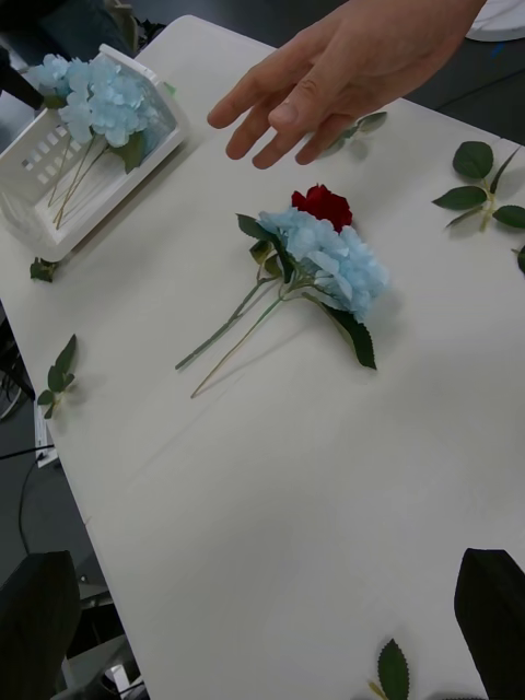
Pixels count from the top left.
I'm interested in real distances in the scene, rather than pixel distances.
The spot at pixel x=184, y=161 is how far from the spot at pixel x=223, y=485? They're about 586 mm apart.
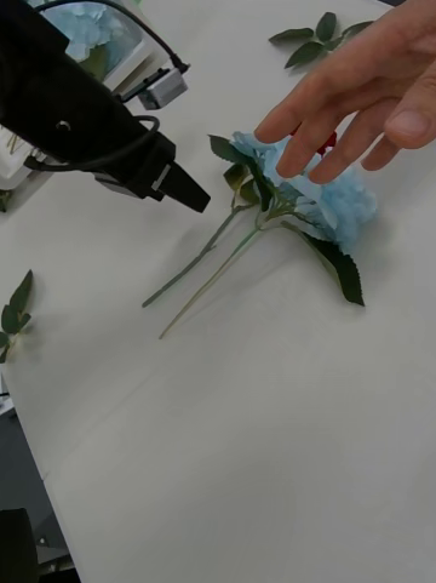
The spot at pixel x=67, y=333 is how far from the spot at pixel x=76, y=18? They're about 479 mm apart.
